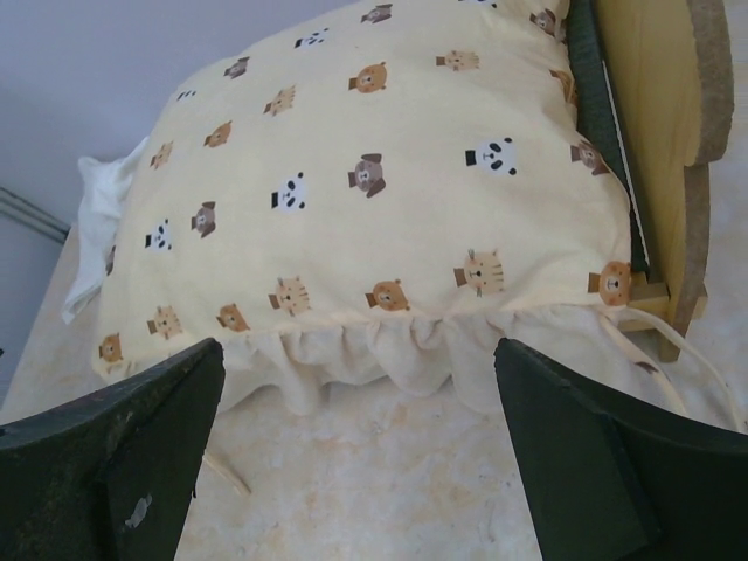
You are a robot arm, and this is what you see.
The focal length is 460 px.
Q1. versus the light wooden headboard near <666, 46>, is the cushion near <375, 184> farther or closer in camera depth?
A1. farther

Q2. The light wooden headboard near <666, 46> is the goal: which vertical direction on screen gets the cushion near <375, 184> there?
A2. up

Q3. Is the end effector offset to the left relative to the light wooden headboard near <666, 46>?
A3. yep

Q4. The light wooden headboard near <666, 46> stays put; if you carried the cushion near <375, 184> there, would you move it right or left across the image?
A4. right

